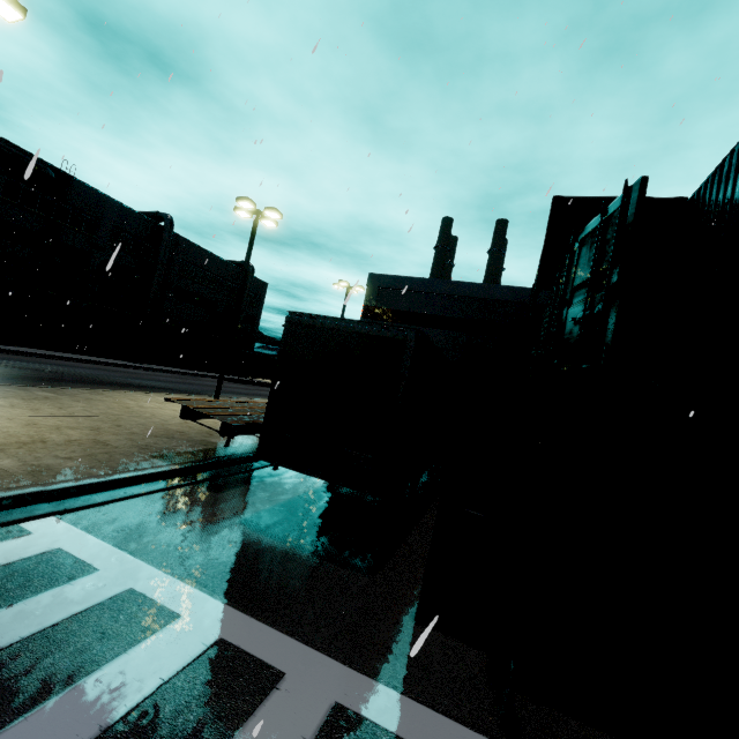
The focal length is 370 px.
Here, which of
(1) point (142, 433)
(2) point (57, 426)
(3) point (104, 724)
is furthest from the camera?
(1) point (142, 433)

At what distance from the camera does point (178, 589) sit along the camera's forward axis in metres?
4.63

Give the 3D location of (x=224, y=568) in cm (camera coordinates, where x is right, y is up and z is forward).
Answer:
(-209, -287, 532)

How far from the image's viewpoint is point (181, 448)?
10109mm

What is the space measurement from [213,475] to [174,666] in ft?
19.3

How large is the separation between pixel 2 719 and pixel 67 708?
388 mm

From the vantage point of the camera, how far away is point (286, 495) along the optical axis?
8883 mm

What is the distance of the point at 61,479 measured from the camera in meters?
6.54

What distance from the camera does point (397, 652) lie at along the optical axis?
434 centimetres

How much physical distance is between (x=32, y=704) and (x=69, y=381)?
20882 millimetres

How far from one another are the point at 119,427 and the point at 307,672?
996cm

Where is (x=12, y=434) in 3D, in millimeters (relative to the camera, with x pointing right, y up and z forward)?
(-8085, -1476, 8359)

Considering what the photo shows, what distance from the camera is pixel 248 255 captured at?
1770 cm

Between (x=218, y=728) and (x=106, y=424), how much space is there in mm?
10475

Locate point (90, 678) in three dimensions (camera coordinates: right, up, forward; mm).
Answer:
(-2431, -2692, 3221)

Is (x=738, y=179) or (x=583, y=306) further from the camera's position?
(x=738, y=179)

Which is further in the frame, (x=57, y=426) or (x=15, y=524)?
(x=57, y=426)

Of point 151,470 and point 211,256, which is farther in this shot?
point 211,256

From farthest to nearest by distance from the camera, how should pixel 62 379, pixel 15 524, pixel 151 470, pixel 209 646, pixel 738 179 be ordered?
pixel 62 379, pixel 151 470, pixel 738 179, pixel 15 524, pixel 209 646

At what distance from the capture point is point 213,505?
7.45 m

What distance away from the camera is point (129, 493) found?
7012mm

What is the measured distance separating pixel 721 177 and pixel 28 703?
11.3 meters

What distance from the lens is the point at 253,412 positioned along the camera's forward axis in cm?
1019
